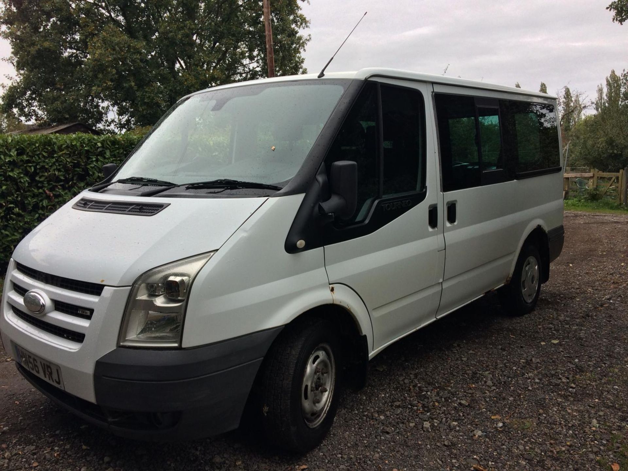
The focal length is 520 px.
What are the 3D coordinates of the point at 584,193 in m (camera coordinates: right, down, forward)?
(11.03, -1.70, 20.98)

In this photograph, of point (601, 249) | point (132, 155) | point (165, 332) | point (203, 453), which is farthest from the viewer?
point (601, 249)

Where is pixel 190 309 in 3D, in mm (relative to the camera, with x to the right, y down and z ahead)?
(-557, 333, 2328)

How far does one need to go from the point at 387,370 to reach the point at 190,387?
2.19 meters

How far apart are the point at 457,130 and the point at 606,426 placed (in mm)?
2316

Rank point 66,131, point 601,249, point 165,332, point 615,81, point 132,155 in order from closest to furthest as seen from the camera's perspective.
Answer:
point 165,332
point 132,155
point 601,249
point 66,131
point 615,81

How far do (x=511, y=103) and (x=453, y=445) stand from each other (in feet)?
11.1

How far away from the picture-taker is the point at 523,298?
5426mm

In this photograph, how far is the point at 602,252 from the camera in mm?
9180

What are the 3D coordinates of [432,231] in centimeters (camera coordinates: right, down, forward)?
(86, -3, 376)

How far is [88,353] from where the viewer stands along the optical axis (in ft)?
7.86

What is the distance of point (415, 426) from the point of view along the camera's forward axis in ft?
10.9

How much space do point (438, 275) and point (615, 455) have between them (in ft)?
5.09

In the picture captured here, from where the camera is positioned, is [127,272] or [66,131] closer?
[127,272]

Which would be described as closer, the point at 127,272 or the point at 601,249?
the point at 127,272

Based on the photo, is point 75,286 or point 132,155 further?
point 132,155

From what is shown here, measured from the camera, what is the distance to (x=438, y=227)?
382 cm

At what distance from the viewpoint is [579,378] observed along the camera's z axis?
3973mm

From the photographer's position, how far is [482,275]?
453cm

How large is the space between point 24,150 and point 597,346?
7.29 m

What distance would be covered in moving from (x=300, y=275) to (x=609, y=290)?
5302 millimetres

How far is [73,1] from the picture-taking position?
76.9ft

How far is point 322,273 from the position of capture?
2885mm
